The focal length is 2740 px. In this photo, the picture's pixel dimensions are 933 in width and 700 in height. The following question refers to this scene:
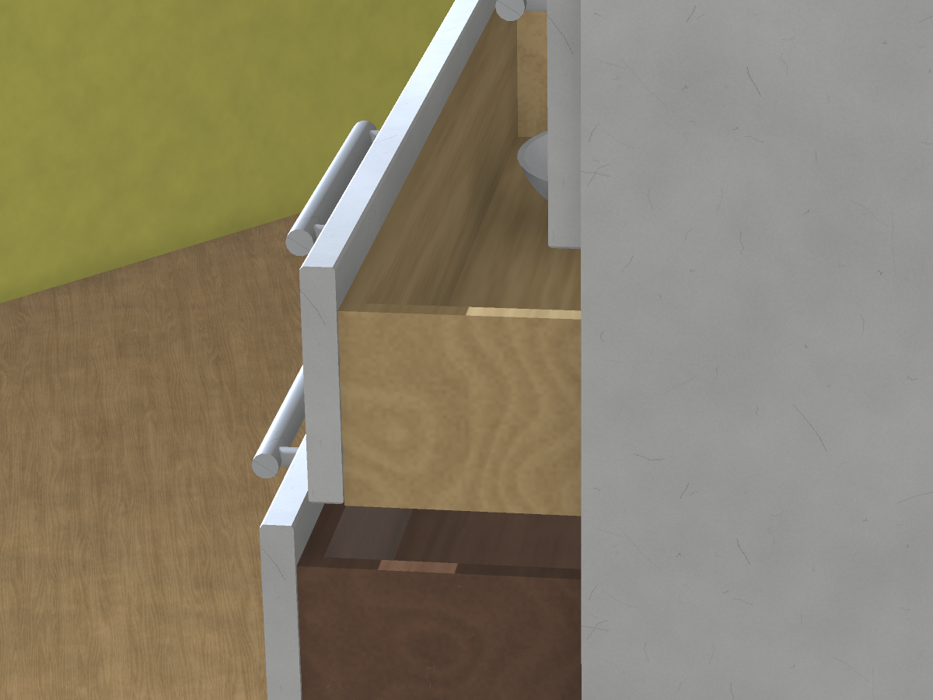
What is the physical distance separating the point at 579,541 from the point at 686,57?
0.317m

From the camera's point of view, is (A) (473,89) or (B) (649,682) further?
(A) (473,89)

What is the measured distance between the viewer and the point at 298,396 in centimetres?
114.6

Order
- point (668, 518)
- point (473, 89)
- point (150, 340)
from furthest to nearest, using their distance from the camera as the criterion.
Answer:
point (150, 340)
point (473, 89)
point (668, 518)

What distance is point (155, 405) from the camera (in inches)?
149.21

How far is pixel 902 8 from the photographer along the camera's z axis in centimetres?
83.5

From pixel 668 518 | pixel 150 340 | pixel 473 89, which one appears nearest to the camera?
pixel 668 518

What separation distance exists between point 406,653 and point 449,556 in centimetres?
15.7

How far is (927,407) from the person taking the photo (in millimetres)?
881

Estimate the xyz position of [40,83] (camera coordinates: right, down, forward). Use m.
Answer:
(-0.641, -0.400, 4.127)

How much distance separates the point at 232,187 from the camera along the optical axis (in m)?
4.444

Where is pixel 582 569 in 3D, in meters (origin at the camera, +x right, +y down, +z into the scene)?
(0.039, 0.074, 0.919)

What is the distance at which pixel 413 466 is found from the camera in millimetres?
926

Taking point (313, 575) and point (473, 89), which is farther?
point (473, 89)

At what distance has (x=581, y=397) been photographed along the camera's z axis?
896mm

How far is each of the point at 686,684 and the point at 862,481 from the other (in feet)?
0.314

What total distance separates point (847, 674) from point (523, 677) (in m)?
0.112

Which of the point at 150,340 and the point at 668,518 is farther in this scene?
the point at 150,340

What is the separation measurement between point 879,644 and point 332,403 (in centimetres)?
19.9

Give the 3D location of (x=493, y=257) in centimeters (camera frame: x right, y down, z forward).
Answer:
(1.1, -3.9, 116.0)

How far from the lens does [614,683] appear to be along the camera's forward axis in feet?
3.059

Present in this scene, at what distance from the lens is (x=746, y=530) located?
2.969ft

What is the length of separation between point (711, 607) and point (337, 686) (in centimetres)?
13.8
